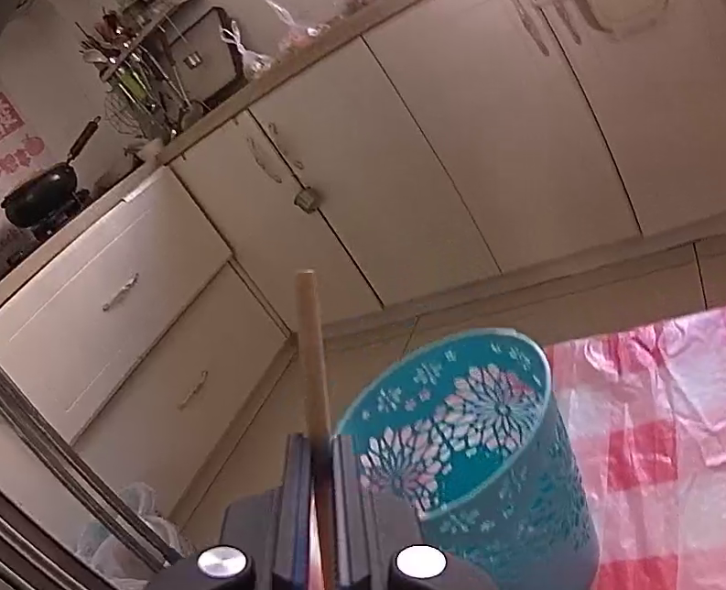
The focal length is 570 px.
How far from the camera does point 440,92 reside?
1146 mm

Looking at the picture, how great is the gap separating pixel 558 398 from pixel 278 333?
4.563ft

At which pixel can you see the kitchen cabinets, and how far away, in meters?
(506,133), 1.148 meters

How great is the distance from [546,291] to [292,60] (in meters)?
0.819

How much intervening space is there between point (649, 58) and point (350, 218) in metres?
0.830

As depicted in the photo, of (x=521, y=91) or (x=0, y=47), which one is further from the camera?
(x=0, y=47)

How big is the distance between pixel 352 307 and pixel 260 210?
386 mm

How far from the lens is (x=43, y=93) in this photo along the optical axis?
1795 millimetres

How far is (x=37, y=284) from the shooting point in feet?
3.689

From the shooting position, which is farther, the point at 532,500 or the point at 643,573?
the point at 643,573

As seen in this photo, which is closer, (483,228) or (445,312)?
(483,228)

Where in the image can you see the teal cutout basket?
[488, 463]

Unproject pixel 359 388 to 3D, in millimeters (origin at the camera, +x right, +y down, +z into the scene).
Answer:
(-9, 246, 1466)

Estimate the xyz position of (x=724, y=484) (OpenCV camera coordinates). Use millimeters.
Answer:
(241, 121, 301)

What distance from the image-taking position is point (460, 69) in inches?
43.17

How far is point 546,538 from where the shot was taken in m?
0.263

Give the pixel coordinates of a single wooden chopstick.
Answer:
[323, 435]

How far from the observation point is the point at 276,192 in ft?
4.813

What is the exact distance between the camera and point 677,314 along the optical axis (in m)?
1.027

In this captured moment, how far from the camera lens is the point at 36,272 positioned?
3.763ft
